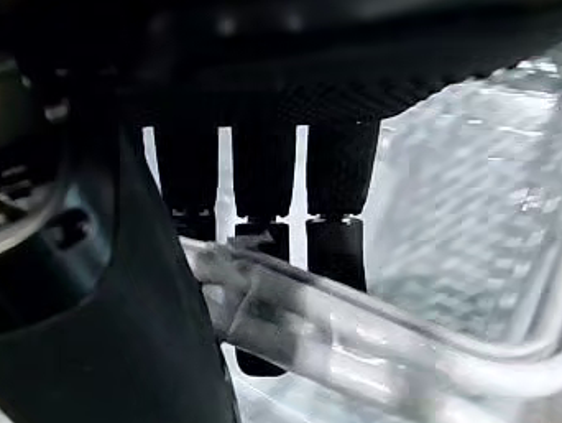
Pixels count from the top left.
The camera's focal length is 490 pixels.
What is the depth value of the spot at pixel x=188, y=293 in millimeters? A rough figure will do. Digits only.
65
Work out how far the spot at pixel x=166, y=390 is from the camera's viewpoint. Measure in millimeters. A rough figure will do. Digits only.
65
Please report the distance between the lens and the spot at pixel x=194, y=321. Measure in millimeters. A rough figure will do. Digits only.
66
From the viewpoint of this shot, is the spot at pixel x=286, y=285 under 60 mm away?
nope
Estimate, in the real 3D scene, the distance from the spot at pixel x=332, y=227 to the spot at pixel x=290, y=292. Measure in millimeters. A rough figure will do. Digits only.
20
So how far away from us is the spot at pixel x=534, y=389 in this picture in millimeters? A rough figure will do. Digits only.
131
